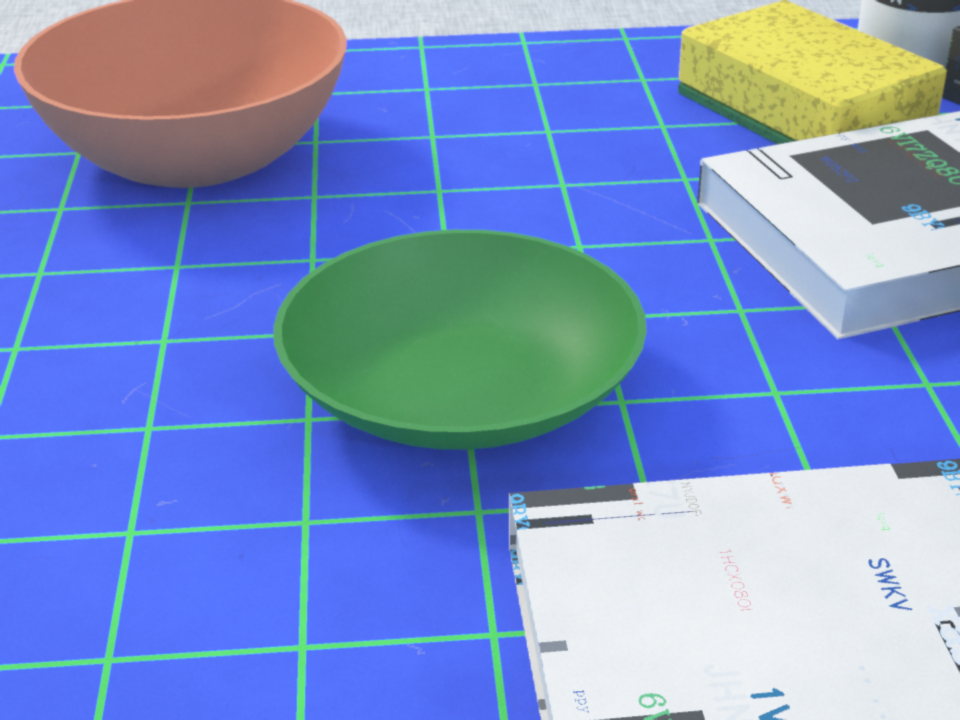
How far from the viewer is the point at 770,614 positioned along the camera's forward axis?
0.414m

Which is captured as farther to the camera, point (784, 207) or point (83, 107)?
point (83, 107)

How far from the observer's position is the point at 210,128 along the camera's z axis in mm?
624

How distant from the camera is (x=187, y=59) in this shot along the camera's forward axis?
0.742 m

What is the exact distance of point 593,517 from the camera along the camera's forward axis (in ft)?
1.473

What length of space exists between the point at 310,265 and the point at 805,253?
203 millimetres

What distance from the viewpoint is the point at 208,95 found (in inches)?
29.14

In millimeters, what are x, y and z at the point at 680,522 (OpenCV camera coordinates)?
(61, 49, 446)

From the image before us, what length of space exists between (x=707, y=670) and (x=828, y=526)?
0.239 ft

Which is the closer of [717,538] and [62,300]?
[717,538]

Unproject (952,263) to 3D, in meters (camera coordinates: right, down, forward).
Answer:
(0.183, -0.037, 0.572)

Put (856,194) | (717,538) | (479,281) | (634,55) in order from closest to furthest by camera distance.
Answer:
(717,538) → (479,281) → (856,194) → (634,55)

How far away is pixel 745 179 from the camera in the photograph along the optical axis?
632mm

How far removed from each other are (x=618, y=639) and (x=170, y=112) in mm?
429

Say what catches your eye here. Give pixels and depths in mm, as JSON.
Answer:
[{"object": "sponge", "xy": [803, 74], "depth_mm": 693}]

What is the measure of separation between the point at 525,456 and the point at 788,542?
108mm

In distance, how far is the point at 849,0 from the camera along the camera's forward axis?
283.8cm

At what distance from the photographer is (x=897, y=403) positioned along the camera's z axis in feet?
1.756
